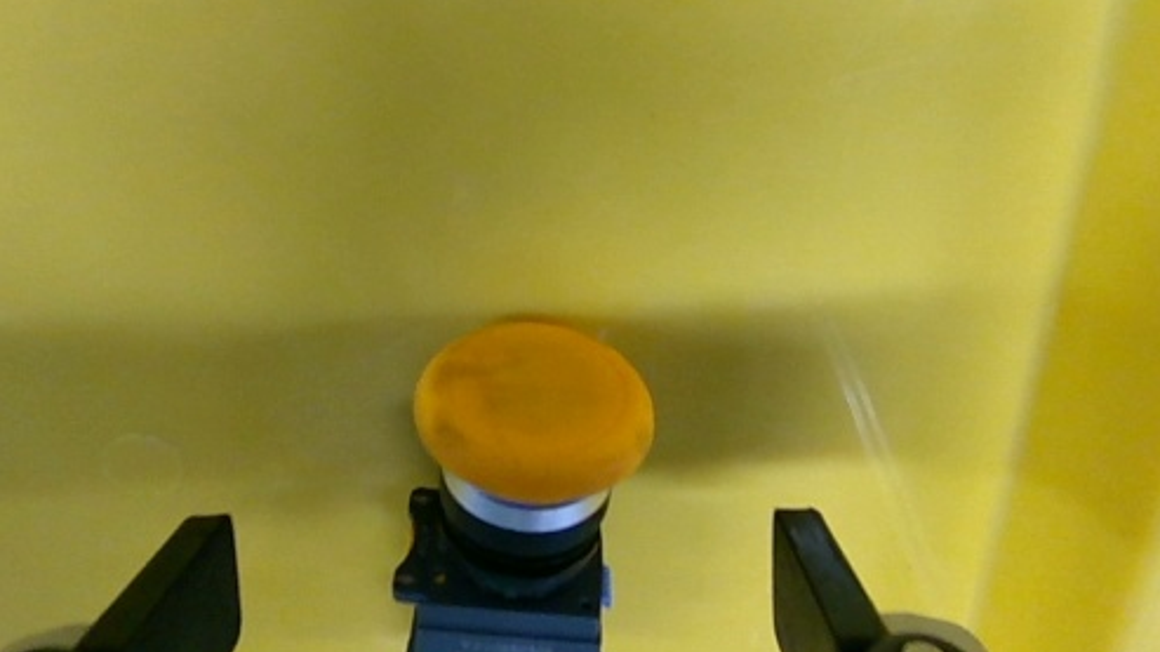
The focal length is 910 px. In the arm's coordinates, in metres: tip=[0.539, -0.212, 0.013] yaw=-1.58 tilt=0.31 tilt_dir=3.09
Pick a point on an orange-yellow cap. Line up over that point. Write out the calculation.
Orange-yellow cap: pixel (530, 410)
Where the gripper would land: (505, 528)
Error right in the picture ≈ 0.006 m
Error up in the picture ≈ 0.030 m
Picture right, in the arm's axes = (cos(yaw), sin(yaw)) = (cos(-1.58), sin(-1.58)) = (-0.009, -1.000)
Picture up, in the arm's axes = (-sin(yaw), cos(yaw)) = (1.000, -0.009)
Move = error right * picture right + error up * picture up = 0.006 * (-0.009, -1.000) + 0.030 * (1.000, -0.009) = (0.030, -0.006) m
Target = tip + move = (0.539, -0.212) + (0.030, -0.006) = (0.569, -0.218) m
Length of the move = sqrt(0.030^2 + (-0.006)^2) = 0.031 m
Already lined up (within 0.02 m)? 0.031 >= 0.02, so no
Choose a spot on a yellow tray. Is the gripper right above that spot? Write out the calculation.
Yellow tray: pixel (824, 34)
Where the gripper would land: (505, 528)
Error right in the picture ≈ 0.053 m
Error up in the picture ≈ 0.085 m
Picture right, in the arm's axes = (cos(yaw), sin(yaw)) = (cos(-1.58), sin(-1.58)) = (-0.009, -1.000)
Picture up, in the arm's axes = (-sin(yaw), cos(yaw)) = (1.000, -0.009)
Move = error right * picture right + error up * picture up = 0.053 * (-0.009, -1.000) + 0.085 * (1.000, -0.009) = (0.085, -0.054) m
Target = tip + move = (0.539, -0.212) + (0.085, -0.054) = (0.624, -0.266) m
Length of the move = sqrt(0.085^2 + (-0.054)^2) = 0.101 m
Lined up (within 0.02 m)? 0.101 >= 0.02, so no
